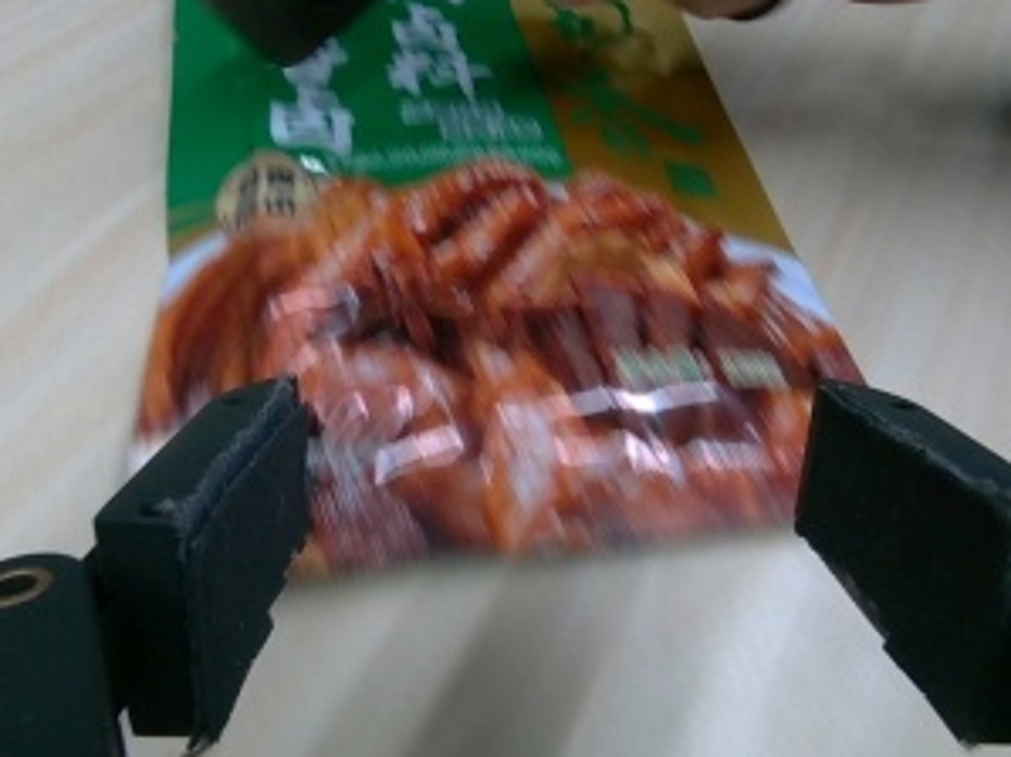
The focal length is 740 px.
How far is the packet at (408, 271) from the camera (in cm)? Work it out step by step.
Actual size ≈ 15.6 cm
Edge pixels: (167, 286), (788, 248)
Size in pixels = √((788 − 167)² + (286 − 248)²) = 622 px
Distance from the camera = focal length × actual size ÷ size in pixels = 740 × 15.6 ÷ 622 = 18.6 cm
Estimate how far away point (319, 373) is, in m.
0.151
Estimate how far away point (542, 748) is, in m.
0.130
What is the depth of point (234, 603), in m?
0.076
